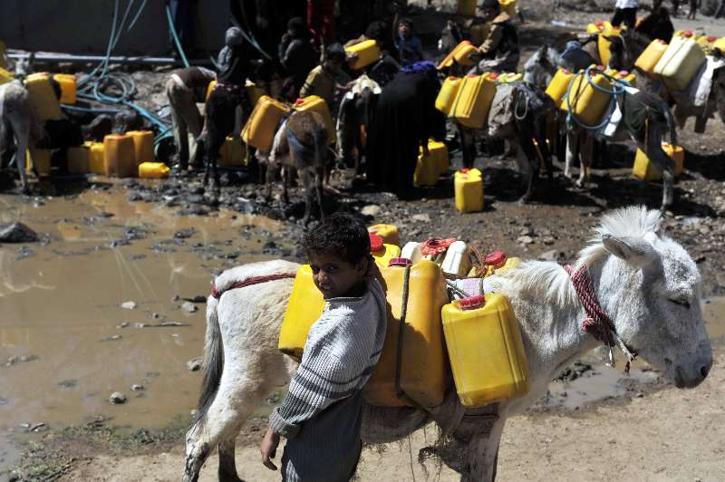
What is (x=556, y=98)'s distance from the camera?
12.1 metres

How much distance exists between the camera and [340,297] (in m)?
3.18

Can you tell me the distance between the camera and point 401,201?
1189 centimetres

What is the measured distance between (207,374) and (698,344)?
216 cm

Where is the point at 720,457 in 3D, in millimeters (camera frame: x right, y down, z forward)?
(2082, 1261, 5289)

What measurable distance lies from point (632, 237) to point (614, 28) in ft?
41.6

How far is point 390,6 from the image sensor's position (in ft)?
67.5

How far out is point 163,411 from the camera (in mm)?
6043

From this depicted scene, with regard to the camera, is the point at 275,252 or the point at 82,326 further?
the point at 275,252

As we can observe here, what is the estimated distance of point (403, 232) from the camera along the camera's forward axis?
10.5 meters

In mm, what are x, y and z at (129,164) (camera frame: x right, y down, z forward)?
(-3401, -1116, 13273)

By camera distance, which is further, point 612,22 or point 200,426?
point 612,22

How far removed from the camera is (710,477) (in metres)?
5.05

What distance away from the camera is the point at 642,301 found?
351 cm

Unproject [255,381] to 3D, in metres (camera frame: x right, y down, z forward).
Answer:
(-0.47, 0.62, 4.01)

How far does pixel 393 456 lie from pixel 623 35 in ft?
35.3

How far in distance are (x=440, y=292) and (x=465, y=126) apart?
8.76 m

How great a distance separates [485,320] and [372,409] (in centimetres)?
66

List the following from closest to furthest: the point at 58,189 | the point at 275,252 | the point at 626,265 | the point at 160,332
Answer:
the point at 626,265 < the point at 160,332 < the point at 275,252 < the point at 58,189

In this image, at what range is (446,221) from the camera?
431 inches

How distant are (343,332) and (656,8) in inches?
578

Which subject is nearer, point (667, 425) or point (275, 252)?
point (667, 425)

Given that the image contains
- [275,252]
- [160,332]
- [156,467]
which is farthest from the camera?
[275,252]
